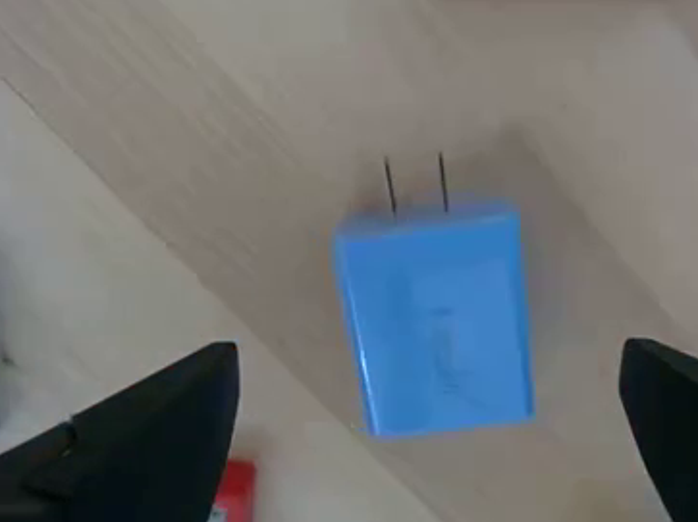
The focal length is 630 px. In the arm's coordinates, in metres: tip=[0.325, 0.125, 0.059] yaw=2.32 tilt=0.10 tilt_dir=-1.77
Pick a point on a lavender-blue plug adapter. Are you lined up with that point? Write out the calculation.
Lavender-blue plug adapter: pixel (434, 322)
Going straight down, the gripper lands at: (434, 292)
Gap right in the picture ≈ 0.000 m
Gap up in the picture ≈ -0.007 m
Picture right, in the arm's axes = (cos(yaw), sin(yaw)) = (cos(2.32), sin(2.32)) = (-0.681, 0.732)
Picture up, in the arm's axes = (-sin(yaw), cos(yaw)) = (-0.732, -0.681)
Move = gap right * picture right + gap up * picture up = 0.000 * (-0.681, 0.732) + (-0.007) * (-0.732, -0.681) = (0.005, 0.005) m
Goal = tip + move = (0.325, 0.125) + (0.005, 0.005) = (0.330, 0.130) m
Length of the move = sqrt(0.005^2 + 0.005^2) = 0.007 m
Lined up (within 0.02 m)? 0.007 < 0.02, so yes
